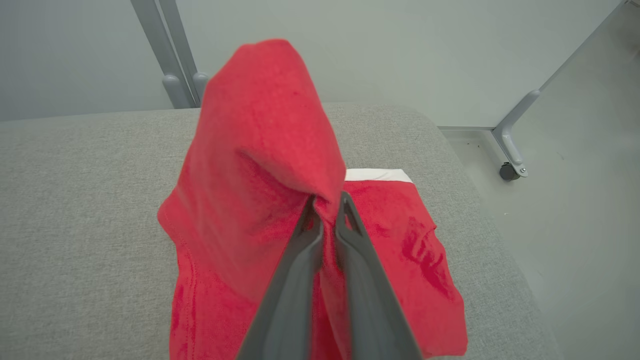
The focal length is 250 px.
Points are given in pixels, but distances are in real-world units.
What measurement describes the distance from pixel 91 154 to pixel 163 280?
189mm

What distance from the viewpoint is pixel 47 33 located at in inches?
17.17

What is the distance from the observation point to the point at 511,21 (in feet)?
1.86

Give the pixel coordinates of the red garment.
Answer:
[260,149]

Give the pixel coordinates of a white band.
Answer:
[377, 175]

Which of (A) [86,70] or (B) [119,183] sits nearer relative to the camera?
(B) [119,183]

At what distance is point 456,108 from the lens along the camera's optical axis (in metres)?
0.80

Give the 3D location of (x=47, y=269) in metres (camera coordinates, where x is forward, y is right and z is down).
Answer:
(0.210, -0.247, 0.082)

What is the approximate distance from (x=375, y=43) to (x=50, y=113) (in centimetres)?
80.3

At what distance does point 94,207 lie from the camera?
0.25m

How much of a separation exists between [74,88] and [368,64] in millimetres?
690

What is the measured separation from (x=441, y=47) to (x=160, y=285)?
0.73 meters

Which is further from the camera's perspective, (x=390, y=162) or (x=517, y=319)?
(x=390, y=162)

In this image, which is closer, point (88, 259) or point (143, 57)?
point (88, 259)

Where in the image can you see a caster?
(510,172)

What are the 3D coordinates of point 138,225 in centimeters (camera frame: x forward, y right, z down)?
(24.4, -18.1, 4.8)

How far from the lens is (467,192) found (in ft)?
1.05

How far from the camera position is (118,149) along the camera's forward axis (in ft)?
0.97

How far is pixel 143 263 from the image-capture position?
0.23m

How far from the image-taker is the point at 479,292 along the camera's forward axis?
0.25 metres
